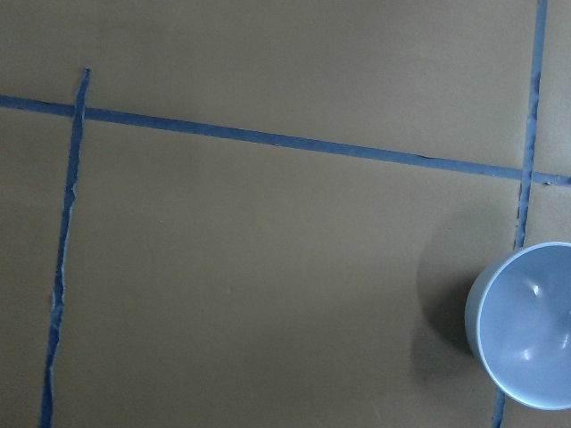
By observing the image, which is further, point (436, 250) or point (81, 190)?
point (436, 250)

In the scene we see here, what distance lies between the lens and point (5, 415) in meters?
0.339

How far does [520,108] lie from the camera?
0.387m

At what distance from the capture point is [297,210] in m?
0.365

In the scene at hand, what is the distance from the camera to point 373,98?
0.373 meters

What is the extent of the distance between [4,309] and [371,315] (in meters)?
0.311

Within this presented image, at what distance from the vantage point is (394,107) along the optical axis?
375 mm

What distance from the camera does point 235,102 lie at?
1.184 feet

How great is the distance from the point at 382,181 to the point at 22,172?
1.005 feet

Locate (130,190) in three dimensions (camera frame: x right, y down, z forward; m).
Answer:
(-0.131, -0.022, 0.351)

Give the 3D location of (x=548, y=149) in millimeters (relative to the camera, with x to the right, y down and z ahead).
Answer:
(247, -63, 390)

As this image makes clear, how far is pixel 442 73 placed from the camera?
380mm

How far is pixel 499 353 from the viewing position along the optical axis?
369 millimetres

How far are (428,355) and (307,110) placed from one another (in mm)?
246

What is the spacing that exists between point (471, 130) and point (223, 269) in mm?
258

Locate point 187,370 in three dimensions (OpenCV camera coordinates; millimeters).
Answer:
(-84, 132, 354)

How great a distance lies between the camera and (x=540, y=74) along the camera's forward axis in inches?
15.33

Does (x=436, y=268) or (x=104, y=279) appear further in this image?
(x=436, y=268)

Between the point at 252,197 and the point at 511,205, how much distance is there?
24.1cm

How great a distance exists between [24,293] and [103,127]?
0.153 m
